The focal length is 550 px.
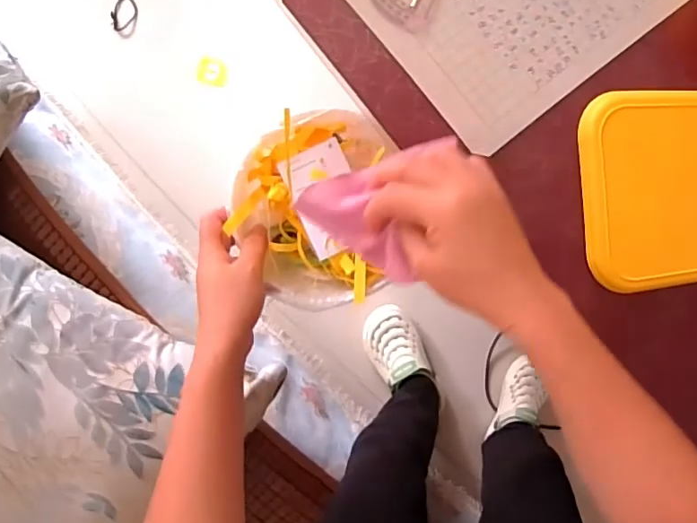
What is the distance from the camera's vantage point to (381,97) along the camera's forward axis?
393mm

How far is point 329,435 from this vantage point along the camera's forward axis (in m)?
0.825

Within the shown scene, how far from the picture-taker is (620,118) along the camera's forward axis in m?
0.362

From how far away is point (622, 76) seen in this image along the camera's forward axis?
0.376 meters

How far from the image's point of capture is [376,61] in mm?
389

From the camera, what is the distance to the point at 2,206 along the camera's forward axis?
67.2cm

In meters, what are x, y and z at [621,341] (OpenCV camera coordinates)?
(0.550, 0.167, 1.017)

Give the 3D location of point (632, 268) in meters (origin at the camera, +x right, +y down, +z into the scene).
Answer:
(0.217, 0.006, 0.384)

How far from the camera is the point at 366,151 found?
50.9cm

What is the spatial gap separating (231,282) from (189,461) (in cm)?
13.9

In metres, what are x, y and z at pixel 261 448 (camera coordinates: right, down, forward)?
(-0.125, 0.255, 0.727)

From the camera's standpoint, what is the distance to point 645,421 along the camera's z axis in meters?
0.287

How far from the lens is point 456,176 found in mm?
331
